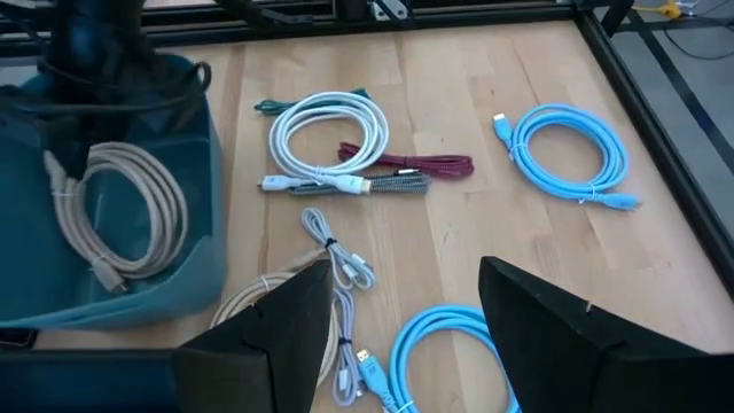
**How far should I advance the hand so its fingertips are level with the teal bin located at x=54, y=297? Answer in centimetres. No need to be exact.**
~20 centimetres

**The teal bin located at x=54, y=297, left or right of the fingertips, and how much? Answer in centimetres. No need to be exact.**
31 centimetres left

